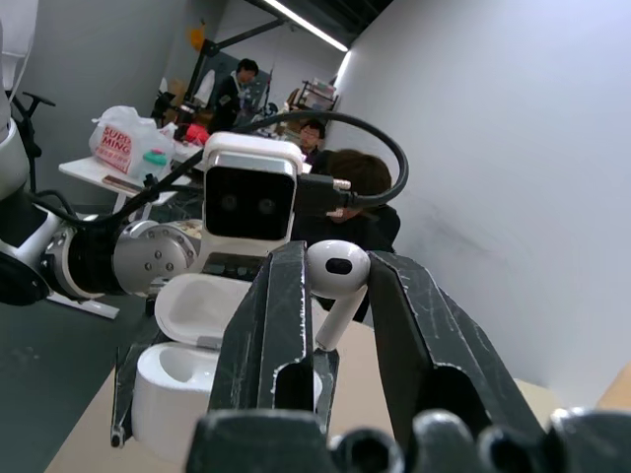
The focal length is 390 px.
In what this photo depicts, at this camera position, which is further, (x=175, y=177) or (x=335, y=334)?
(x=175, y=177)

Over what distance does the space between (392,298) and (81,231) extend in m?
0.286

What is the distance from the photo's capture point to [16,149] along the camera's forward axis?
258 mm

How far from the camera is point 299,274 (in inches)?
3.05

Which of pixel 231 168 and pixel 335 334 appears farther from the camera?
pixel 231 168

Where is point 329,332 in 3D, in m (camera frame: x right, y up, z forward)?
(0.006, -0.033, 0.134)

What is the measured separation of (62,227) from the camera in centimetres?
30.3

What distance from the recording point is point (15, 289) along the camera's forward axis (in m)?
0.287

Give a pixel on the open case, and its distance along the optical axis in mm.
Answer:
[193,367], 120 mm

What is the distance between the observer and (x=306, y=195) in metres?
0.193

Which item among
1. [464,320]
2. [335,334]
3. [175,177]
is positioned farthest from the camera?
[175,177]

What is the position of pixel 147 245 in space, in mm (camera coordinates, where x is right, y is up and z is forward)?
(-117, -7, 277)

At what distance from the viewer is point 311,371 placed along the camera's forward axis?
6.0 centimetres

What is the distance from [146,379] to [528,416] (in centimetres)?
9.1

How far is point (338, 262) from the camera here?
100 millimetres

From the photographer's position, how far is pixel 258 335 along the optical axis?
6.4 centimetres

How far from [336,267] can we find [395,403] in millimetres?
38

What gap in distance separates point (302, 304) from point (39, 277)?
0.302m
